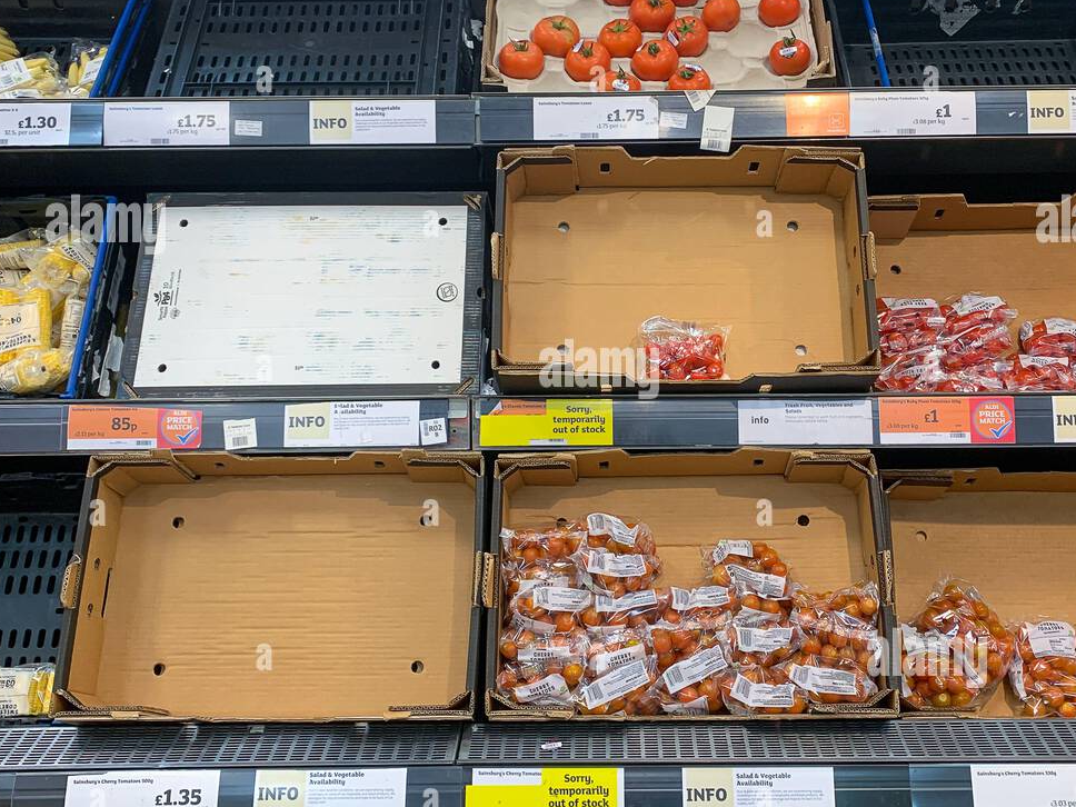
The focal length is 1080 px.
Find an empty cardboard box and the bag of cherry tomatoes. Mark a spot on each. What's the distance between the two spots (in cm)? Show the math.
Empty cardboard box: at (277, 589), depth ≈ 106.1 cm
Bag of cherry tomatoes: at (954, 650), depth ≈ 103.3 cm
Offset across the image ≈ 65.7 cm
Depth offset = 106.1 − 103.3 = 2.8 cm
Distance = √(offset across the image² + depth offset²) = √(65.7² + 2.8²) = 65.8 cm
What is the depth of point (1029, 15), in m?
1.324
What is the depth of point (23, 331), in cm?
113.2
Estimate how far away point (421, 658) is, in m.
1.025
